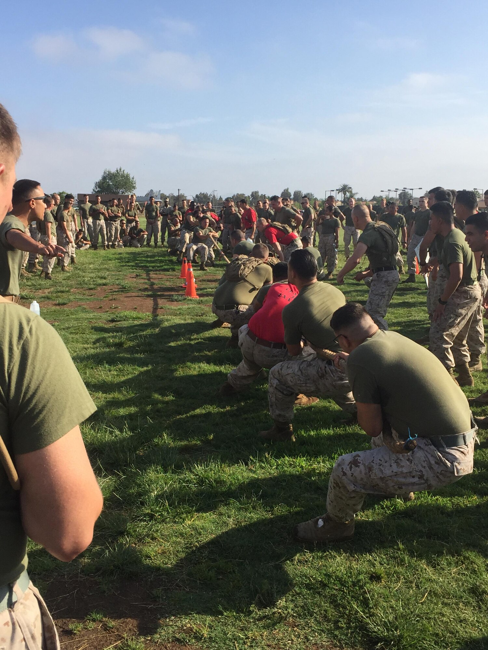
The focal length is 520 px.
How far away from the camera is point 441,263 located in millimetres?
7266

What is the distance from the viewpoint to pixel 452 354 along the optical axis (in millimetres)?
7133

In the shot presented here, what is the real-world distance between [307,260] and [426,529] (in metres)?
2.70

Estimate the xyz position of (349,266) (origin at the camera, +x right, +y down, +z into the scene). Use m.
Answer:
(1.72, -0.95, 8.55)

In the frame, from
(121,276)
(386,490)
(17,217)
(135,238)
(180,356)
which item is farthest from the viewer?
(135,238)

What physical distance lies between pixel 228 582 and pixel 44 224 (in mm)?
12463

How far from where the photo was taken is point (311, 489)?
14.3ft

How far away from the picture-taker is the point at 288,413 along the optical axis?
5.10m

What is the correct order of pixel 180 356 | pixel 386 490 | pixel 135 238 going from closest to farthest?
pixel 386 490, pixel 180 356, pixel 135 238

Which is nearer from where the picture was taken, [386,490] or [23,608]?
[23,608]

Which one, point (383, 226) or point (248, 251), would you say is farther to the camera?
point (248, 251)

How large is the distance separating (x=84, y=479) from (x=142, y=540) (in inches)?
107

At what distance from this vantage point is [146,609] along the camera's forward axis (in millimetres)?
3055

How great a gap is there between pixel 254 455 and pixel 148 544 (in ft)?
4.99

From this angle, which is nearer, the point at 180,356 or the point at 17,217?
the point at 17,217

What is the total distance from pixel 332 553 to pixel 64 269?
47.8 feet

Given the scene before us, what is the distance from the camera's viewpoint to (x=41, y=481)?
117cm

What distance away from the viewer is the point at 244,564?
3.43 metres

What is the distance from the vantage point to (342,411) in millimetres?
5953

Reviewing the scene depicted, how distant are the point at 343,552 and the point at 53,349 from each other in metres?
3.03

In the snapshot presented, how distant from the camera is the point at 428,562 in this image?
3457 mm

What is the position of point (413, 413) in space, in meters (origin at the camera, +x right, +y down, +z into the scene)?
(1.07, 0.56, 3.33)

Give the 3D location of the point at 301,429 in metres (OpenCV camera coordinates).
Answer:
(0.60, 1.09, 5.48)
